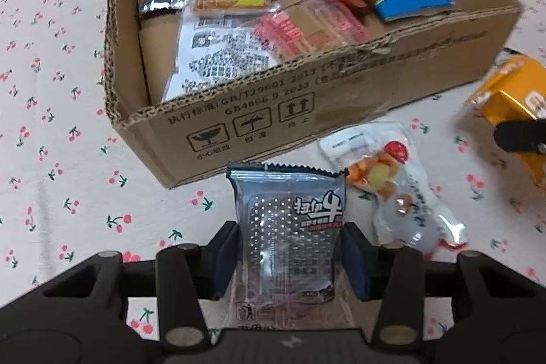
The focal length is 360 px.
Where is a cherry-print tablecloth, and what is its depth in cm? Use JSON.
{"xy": [4, 158], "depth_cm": 22.2}
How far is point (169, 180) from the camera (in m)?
0.202
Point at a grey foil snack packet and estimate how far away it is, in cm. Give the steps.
Location: (291, 226)
Edges: (284, 165), (294, 307)
Size in the image = sqrt((294 - 284)^2 + (307 - 165)^2) = 142 px
Actual size ≈ 6.2 cm
Distance = focal length * actual size / size in the image = 360 * 6.2 / 142 = 15.7 cm
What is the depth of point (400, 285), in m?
0.079
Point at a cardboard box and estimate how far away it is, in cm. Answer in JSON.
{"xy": [305, 104], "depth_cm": 19.0}
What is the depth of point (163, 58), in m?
0.242
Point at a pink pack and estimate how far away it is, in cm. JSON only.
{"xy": [313, 29], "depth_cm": 22.6}
